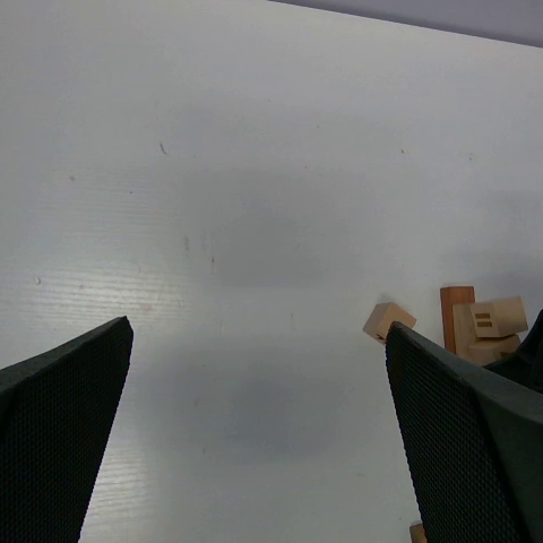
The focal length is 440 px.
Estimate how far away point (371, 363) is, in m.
0.42
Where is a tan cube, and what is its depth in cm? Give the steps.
Location: (497, 317)
Edges: (496, 299), (502, 337)
Size in the image = sqrt((502 - 496)**2 + (337 - 299)**2) = 38 px
Actual size ~ 3.2 cm
Distance from the camera = focal length * actual size / size in the image = 440 * 3.2 / 38 = 37.1 cm
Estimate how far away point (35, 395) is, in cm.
9.1
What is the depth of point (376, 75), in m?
0.46
